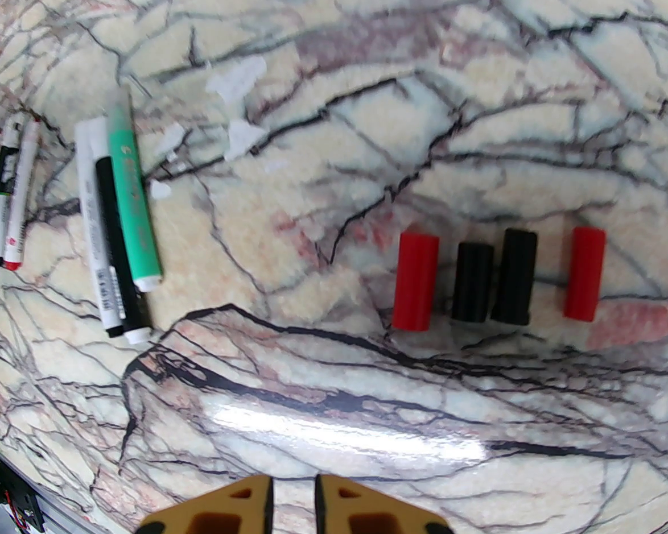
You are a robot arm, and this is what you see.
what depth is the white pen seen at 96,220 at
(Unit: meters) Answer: 0.190 meters
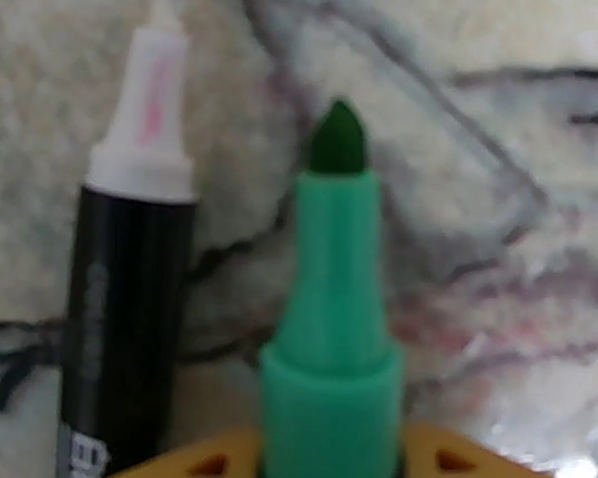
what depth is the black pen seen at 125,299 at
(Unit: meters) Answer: 0.085 meters
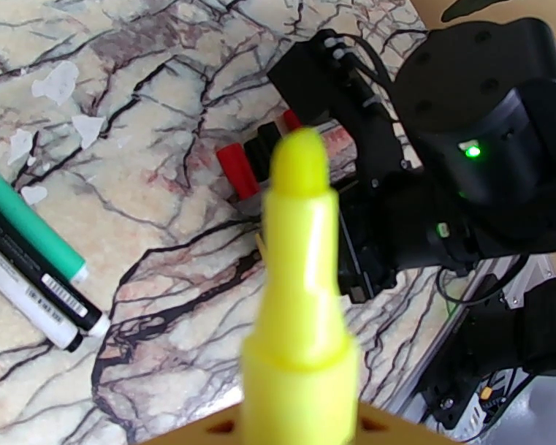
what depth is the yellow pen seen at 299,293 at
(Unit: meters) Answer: 0.056 meters
